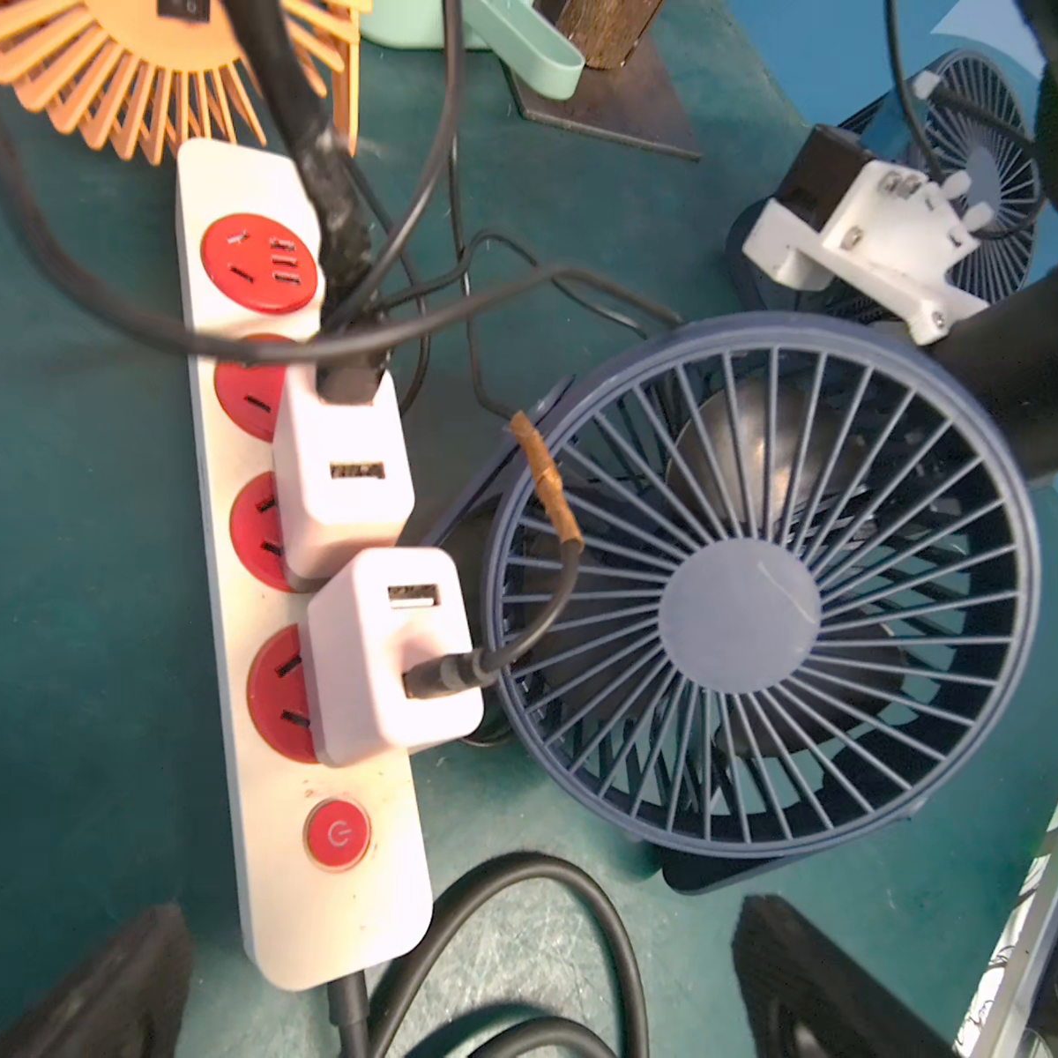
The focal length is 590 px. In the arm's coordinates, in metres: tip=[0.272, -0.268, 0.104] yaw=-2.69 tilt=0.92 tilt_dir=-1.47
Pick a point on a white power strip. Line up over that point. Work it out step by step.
White power strip: pixel (335, 887)
Spot straight below the gripper: (367, 853)
Offset right in the image ≈ -0.007 m
Offset up in the image ≈ -0.007 m
Image right, in the arm's axes = (cos(yaw), sin(yaw)) = (cos(-2.69), sin(-2.69)) = (-0.900, -0.436)
Image up, in the arm's axes = (-sin(yaw), cos(yaw)) = (0.436, -0.900)
Move = offset right × image right + offset up × image up = -0.007 × (-0.900, -0.436) + (-0.007) × (0.436, -0.900) = (0.003, 0.009) m
Goal = tip + move = (0.272, -0.268) + (0.003, 0.009) = (0.275, -0.259) m
Distance to move = √(0.003² + 0.009²) = 0.009 m
Lined up to begin with (within 0.02 m)? 0.009 < 0.02, so yes
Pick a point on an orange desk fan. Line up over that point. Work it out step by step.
Orange desk fan: pixel (130, 75)
Spot straight below the gripper: (367, 853)
Offset right in the image ≈ -0.088 m
Offset up in the image ≈ 0.202 m
Image right, in the arm's axes = (cos(yaw), sin(yaw)) = (cos(-2.69), sin(-2.69)) = (-0.900, -0.436)
Image up, in the arm's axes = (-sin(yaw), cos(yaw)) = (0.436, -0.900)
Move = offset right × image right + offset up × image up = -0.088 × (-0.900, -0.436) + 0.202 × (0.436, -0.900) = (0.167, -0.143) m
Goal = tip + move = (0.272, -0.268) + (0.167, -0.143) = (0.439, -0.411) m
Distance to move = √(0.167² + (-0.143)²) = 0.220 m
Lined up to begin with (within 0.02 m)? 0.220 ≥ 0.02, so no
